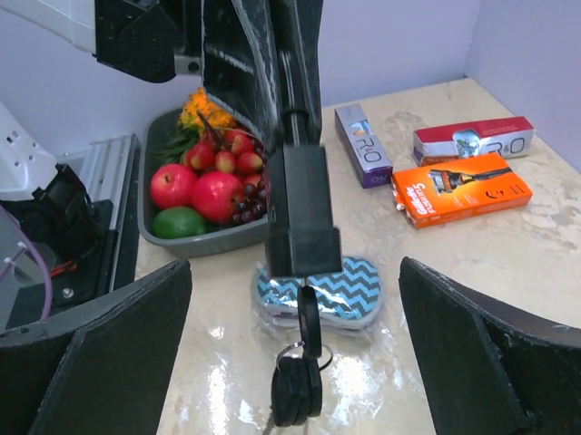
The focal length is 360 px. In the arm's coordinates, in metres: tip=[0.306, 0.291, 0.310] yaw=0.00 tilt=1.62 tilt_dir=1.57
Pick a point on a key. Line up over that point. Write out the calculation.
Key: pixel (299, 388)
Where the gripper would land: (294, 265)
Offset right in the picture ≈ -0.001 m
Offset up in the picture ≈ -0.039 m
Picture right, in the arm's axes = (cos(yaw), sin(yaw)) = (cos(0.00), sin(0.00)) = (1.000, 0.000)
Picture up, in the arm's axes = (-sin(yaw), cos(yaw)) = (0.000, 1.000)
Move = offset right · picture right + offset up · picture up = -0.001 · (1.000, 0.000) + (-0.039) · (0.000, 1.000) = (-0.001, -0.039) m
Goal = tip + move = (0.306, 0.291) + (-0.001, -0.039) = (0.305, 0.252) m
Length of the move = √((-0.001)² + (-0.039)²) = 0.039 m
Lined up before moving (within 0.02 m)? 0.039 ≥ 0.02, so no
